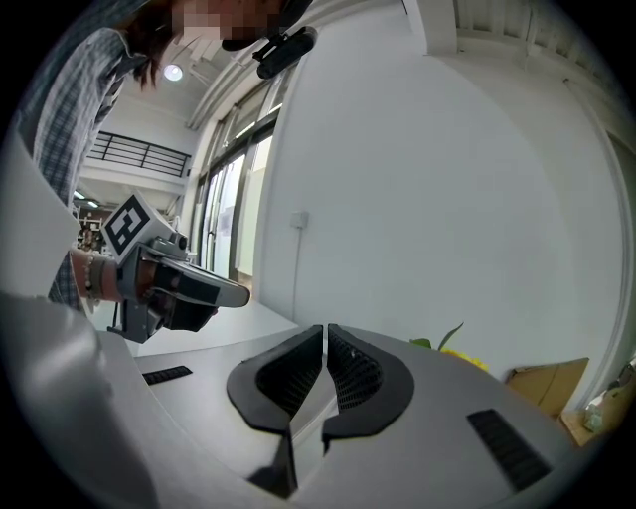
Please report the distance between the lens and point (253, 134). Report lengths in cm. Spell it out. One hundred fifty-nine centimetres.
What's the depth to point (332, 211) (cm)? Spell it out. Sixty-seven centimetres.
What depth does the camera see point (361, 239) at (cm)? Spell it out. Sixty centimetres.
